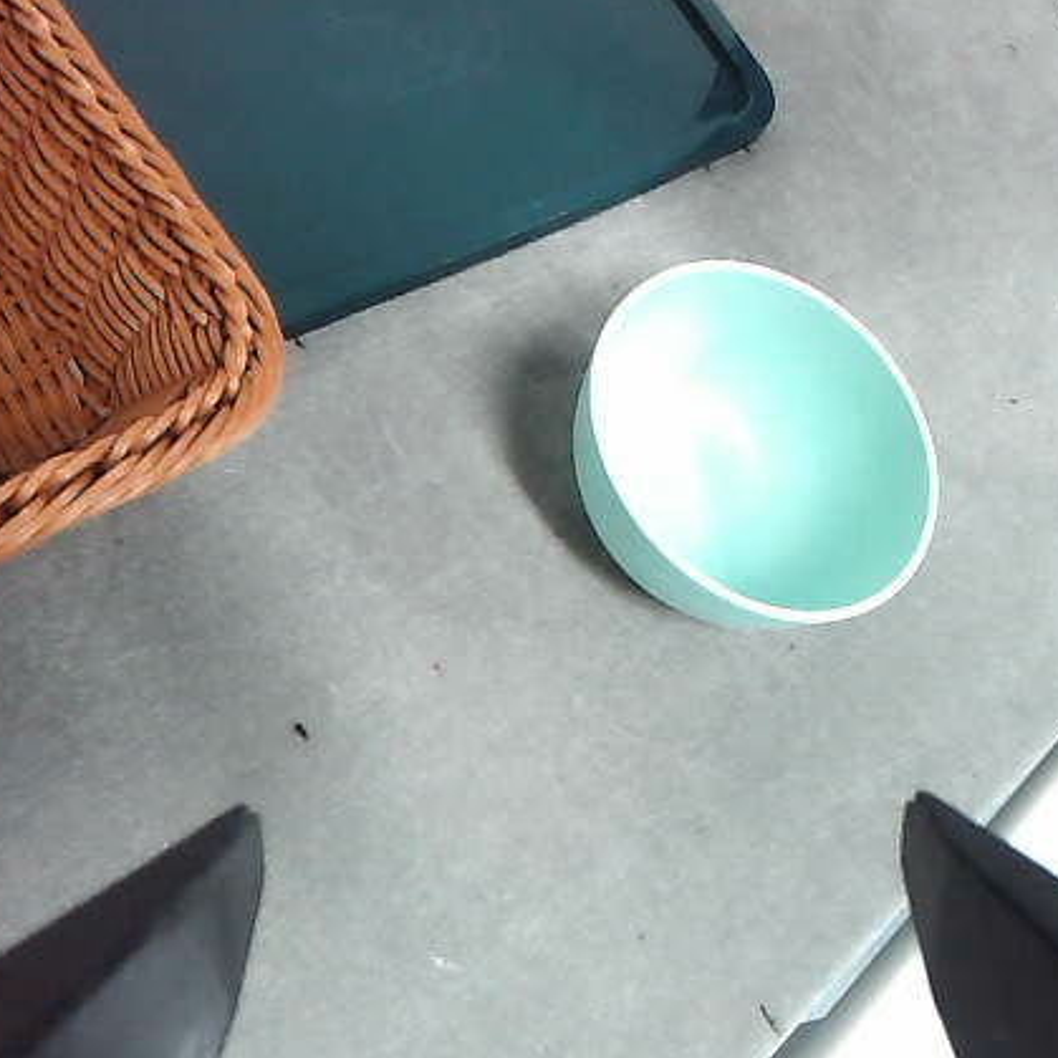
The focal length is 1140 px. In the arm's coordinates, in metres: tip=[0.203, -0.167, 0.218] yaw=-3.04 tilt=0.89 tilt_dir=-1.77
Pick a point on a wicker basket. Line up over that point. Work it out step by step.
Wicker basket: pixel (87, 329)
Going straight down, the gripper lands at: (324, 1018)
Gap right in the image ≈ -0.086 m
Gap up in the image ≈ 0.168 m
Image right, in the arm's axes = (cos(yaw), sin(yaw)) = (cos(-3.04), sin(-3.04)) = (-0.995, -0.101)
Image up, in the arm's axes = (-sin(yaw), cos(yaw)) = (0.101, -0.995)
Move = gap right × image right + gap up × image up = -0.086 × (-0.995, -0.101) + 0.168 × (0.101, -0.995) = (0.103, -0.158) m
Goal = tip + move = (0.203, -0.167) + (0.103, -0.158) = (0.306, -0.325) m
Distance to move = √(0.103² + (-0.158)²) = 0.189 m
Lined up before moving (within 0.02 m)? 0.189 ≥ 0.02, so no
